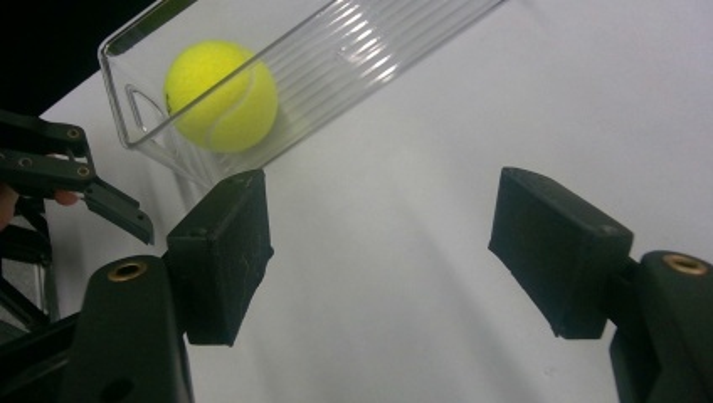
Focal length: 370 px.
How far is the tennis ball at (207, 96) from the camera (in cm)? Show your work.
Physical size ≈ 6.3 cm
Edge pixels: (165, 96), (276, 96)
Size in the image = 276 - 165 = 111 px
Depth = focal length * physical size / size in the image = 370 * 6.3 / 111 = 21.0 cm
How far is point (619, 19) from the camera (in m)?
0.211
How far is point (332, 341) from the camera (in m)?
0.192
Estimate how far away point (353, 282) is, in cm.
20.0
